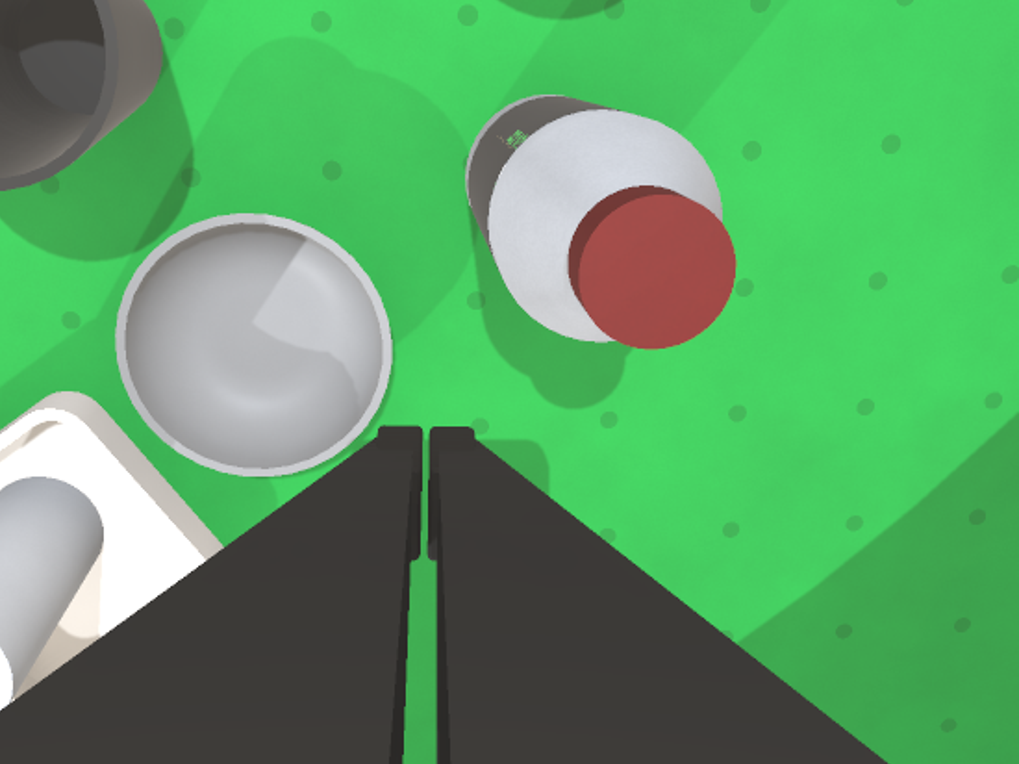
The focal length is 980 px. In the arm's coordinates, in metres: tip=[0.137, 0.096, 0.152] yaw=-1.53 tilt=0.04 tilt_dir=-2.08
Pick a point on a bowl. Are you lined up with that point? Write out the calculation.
Bowl: pixel (252, 345)
Spot straight below the gripper: (410, 225)
Offset right in the image: about -0.055 m
Offset up in the image: about -0.042 m
Image right, in the arm's axes = (cos(yaw), sin(yaw)) = (cos(-1.53), sin(-1.53)) = (0.041, -0.999)
Image up, in the arm's axes = (-sin(yaw), cos(yaw)) = (0.999, 0.041)
Move = offset right * image right + offset up * image up = -0.055 * (0.041, -0.999) + (-0.042) * (0.999, 0.041) = (-0.044, 0.053) m
Goal = tip + move = (0.137, 0.096) + (-0.044, 0.053) = (0.093, 0.149) m
Length of the move = sqrt((-0.044)^2 + 0.053^2) = 0.069 m
Lined up (within 0.02 m)? 0.069 >= 0.02, so no
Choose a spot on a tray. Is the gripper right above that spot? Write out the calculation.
Tray: pixel (67, 458)
Spot straight below the gripper: (410, 225)
Offset right in the image: about -0.123 m
Offset up in the image: about -0.085 m
Image right, in the arm's axes = (cos(yaw), sin(yaw)) = (cos(-1.53), sin(-1.53)) = (0.041, -0.999)
Image up, in the arm's axes = (-sin(yaw), cos(yaw)) = (0.999, 0.041)
Move = offset right * image right + offset up * image up = -0.123 * (0.041, -0.999) + (-0.085) * (0.999, 0.041) = (-0.090, 0.119) m
Goal = tip + move = (0.137, 0.096) + (-0.090, 0.119) = (0.047, 0.215) m
Length of the move = sqrt((-0.090)^2 + 0.119^2) = 0.149 m
Lined up (within 0.02 m)? 0.149 >= 0.02, so no
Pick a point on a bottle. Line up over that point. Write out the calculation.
Bottle: pixel (601, 223)
Spot straight below the gripper: (410, 225)
Offset right in the image: about 0.033 m
Offset up in the image: about 0.027 m
Image right, in the arm's axes = (cos(yaw), sin(yaw)) = (cos(-1.53), sin(-1.53)) = (0.041, -0.999)
Image up, in the arm's axes = (-sin(yaw), cos(yaw)) = (0.999, 0.041)
Move = offset right * image right + offset up * image up = 0.033 * (0.041, -0.999) + 0.027 * (0.999, 0.041) = (0.028, -0.032) m
Goal = tip + move = (0.137, 0.096) + (0.028, -0.032) = (0.165, 0.064) m
Length of the move = sqrt(0.028^2 + (-0.032)^2) = 0.043 m
Already lined up (within 0.02 m)? 0.043 >= 0.02, so no
